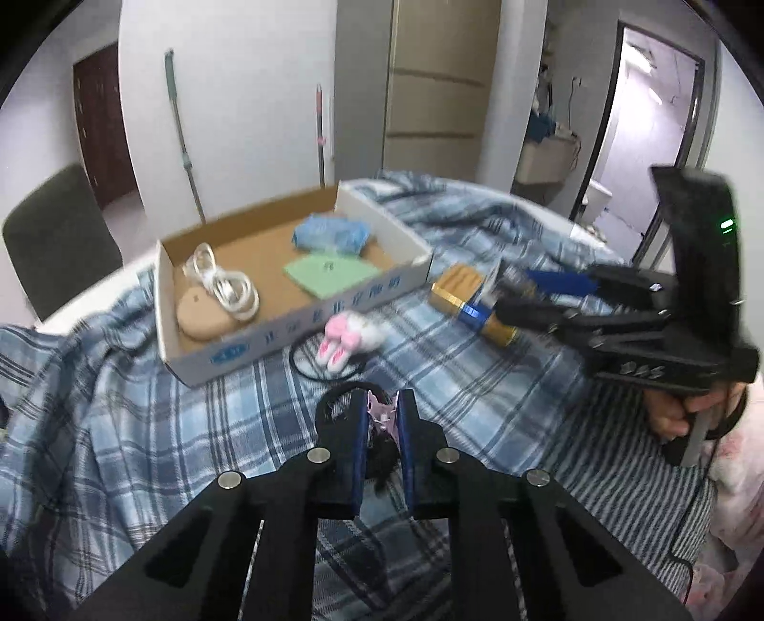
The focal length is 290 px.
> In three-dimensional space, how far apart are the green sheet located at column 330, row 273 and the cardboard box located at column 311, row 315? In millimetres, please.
77 millimetres
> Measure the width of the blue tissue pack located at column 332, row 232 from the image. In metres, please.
0.042 metres
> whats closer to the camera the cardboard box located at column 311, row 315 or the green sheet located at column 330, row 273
the cardboard box
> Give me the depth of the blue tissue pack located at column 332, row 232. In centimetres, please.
29.4 centimetres
